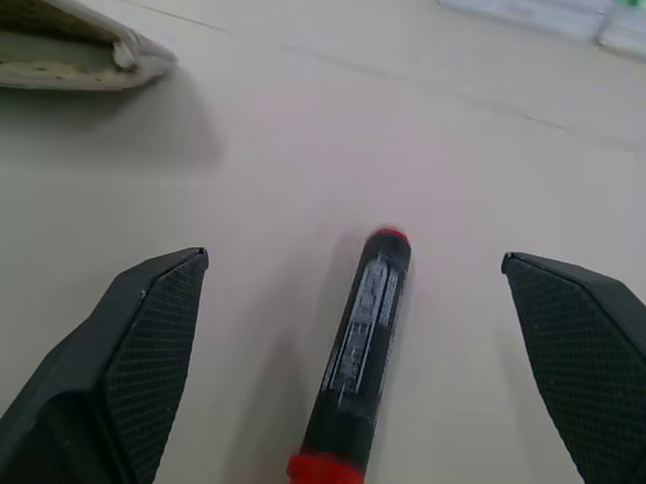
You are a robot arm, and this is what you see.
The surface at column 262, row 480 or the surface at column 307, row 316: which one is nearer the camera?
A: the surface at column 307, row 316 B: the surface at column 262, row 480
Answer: B
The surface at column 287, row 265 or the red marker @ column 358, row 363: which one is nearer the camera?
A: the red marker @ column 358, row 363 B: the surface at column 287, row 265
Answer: A
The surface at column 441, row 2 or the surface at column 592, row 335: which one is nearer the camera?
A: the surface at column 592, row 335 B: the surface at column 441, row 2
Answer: A
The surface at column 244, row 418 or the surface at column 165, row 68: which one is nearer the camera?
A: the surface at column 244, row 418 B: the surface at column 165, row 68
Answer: A
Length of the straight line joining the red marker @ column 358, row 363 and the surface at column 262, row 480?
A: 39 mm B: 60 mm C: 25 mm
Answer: A
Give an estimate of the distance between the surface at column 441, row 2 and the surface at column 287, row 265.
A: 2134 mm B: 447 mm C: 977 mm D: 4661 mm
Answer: B
